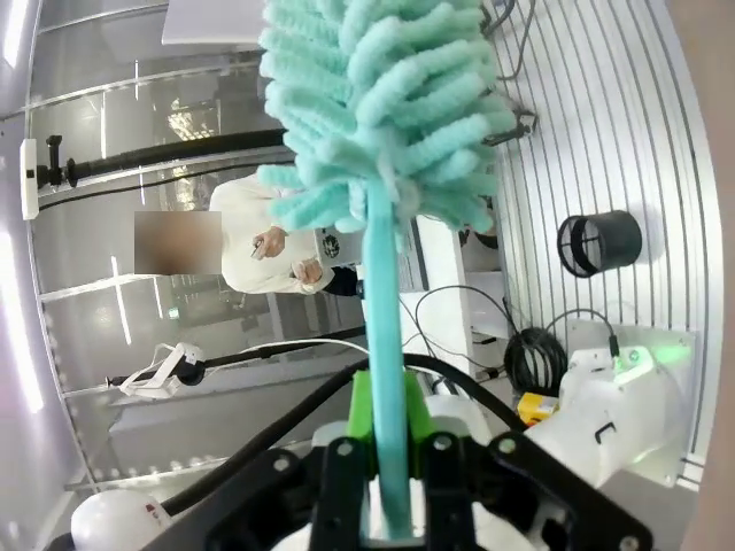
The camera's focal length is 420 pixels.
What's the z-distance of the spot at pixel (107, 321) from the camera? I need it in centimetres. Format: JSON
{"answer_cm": 203.4}
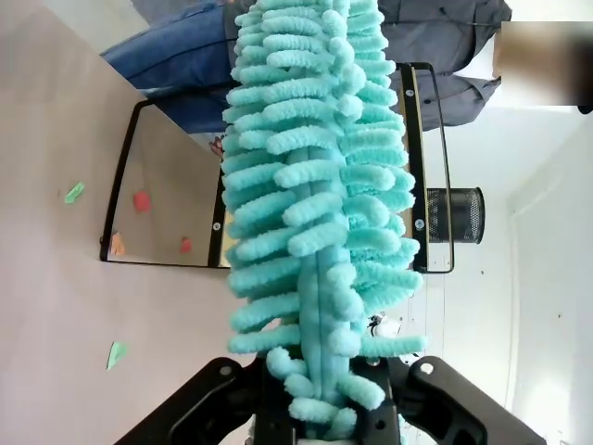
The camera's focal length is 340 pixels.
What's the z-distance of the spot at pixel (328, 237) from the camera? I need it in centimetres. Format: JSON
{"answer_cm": 9.5}
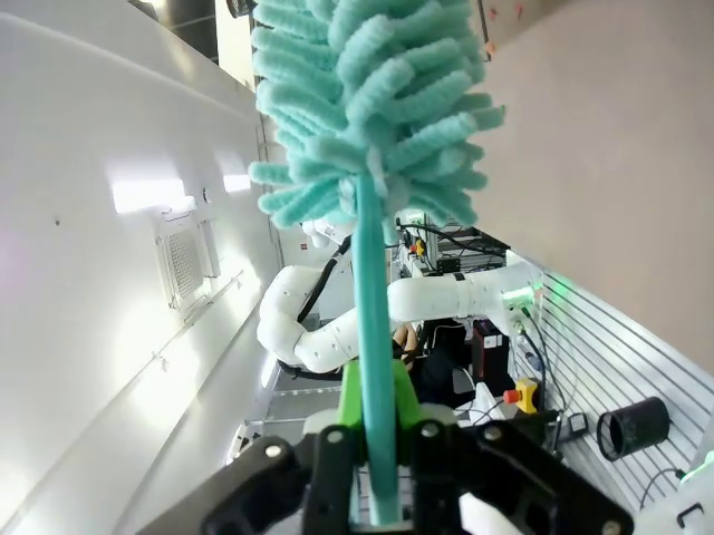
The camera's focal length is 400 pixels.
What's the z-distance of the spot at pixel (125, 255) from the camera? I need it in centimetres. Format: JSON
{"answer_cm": 226.4}
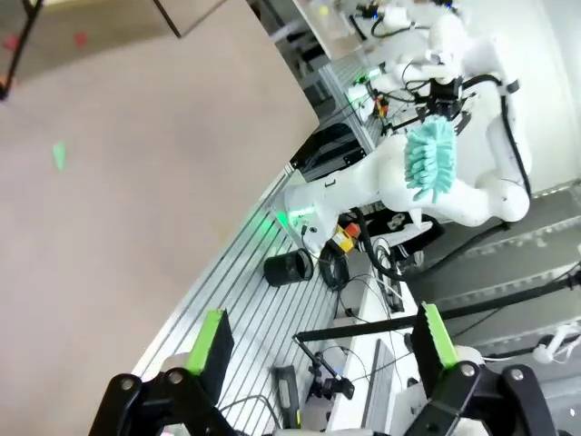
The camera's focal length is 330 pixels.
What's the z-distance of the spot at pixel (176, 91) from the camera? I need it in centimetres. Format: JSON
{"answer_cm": 54.2}
